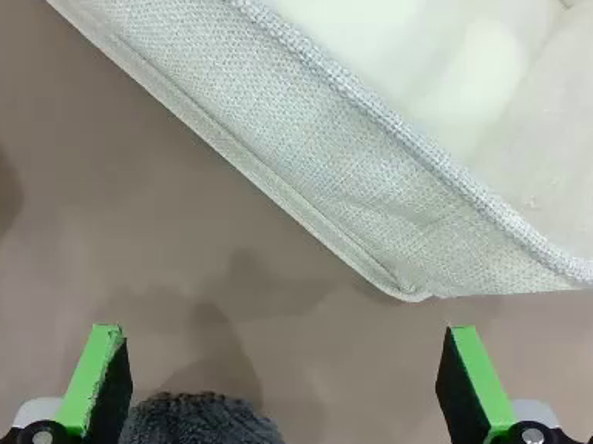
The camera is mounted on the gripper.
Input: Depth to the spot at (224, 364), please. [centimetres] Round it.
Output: 24
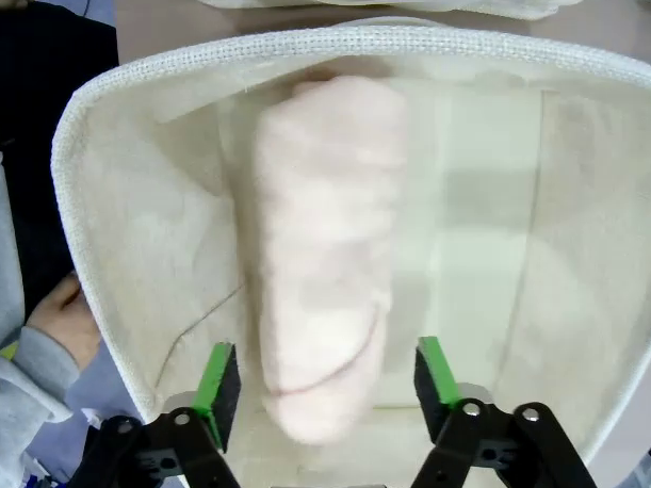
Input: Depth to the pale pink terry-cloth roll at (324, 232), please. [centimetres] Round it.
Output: 18
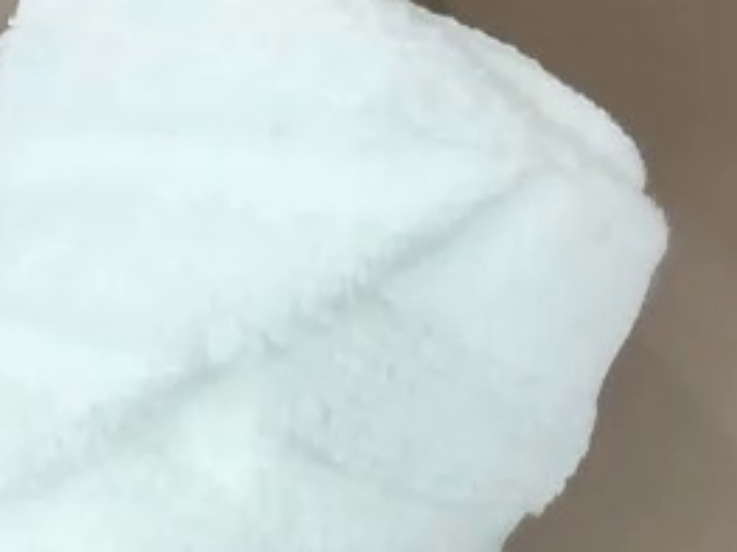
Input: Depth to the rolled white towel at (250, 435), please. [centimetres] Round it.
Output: 8
